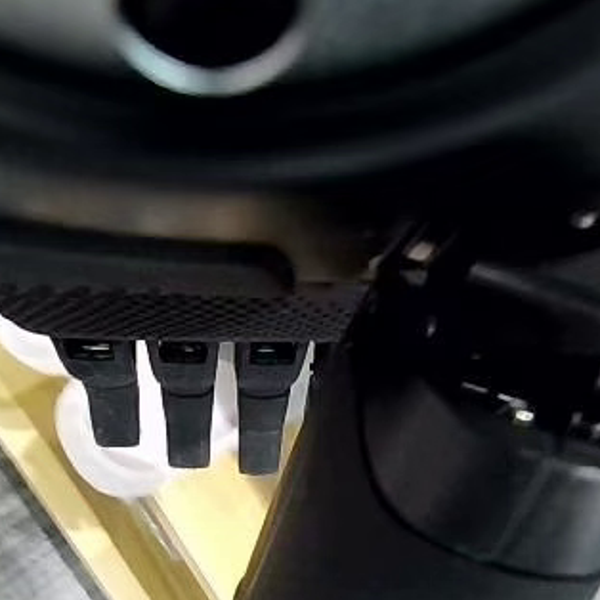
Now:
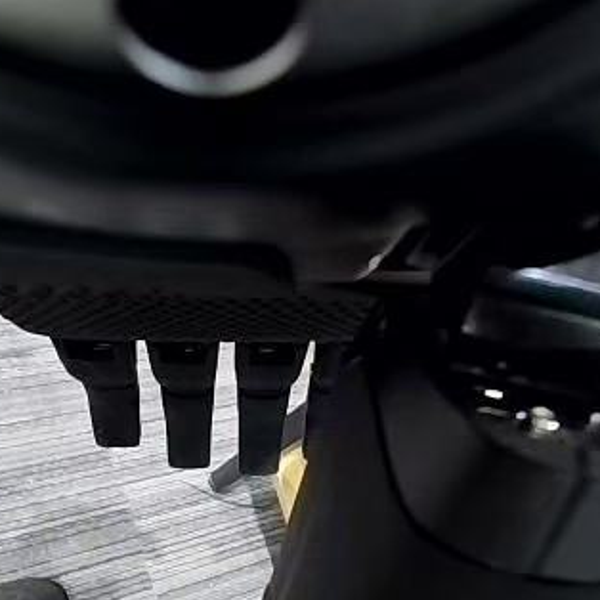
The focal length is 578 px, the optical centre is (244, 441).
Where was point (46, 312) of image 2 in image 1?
on the gripper
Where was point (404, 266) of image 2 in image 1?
on the gripper
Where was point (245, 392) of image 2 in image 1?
on the gripper
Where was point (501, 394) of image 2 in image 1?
on the gripper
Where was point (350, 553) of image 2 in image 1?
on the gripper
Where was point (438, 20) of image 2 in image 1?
on the gripper
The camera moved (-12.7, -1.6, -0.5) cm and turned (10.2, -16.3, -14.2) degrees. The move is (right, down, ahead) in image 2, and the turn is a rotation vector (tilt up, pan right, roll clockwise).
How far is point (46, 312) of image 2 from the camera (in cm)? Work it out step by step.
In image 1: it moves with the camera, so can't triangulate
Depth ≈ 8.3 cm
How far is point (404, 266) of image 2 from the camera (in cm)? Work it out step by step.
In image 1: it moves with the camera, so can't triangulate
Depth ≈ 5.9 cm
